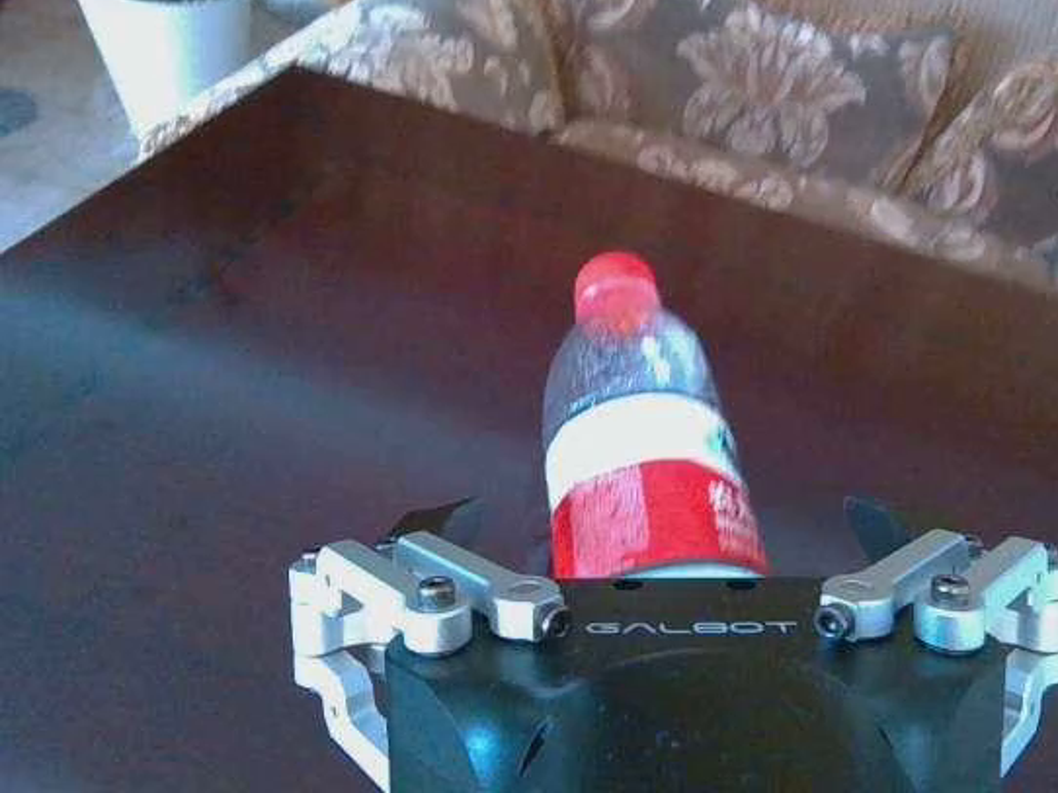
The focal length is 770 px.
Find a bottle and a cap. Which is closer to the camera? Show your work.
Bottle: pixel (645, 479), depth: about 20.9 cm
Cap: pixel (617, 280), depth: about 29.5 cm
Comparison: 20.9 < 29.5
Closer to the camera: bottle
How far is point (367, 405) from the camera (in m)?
0.292
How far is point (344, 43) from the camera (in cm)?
94.1
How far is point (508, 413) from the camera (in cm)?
30.3
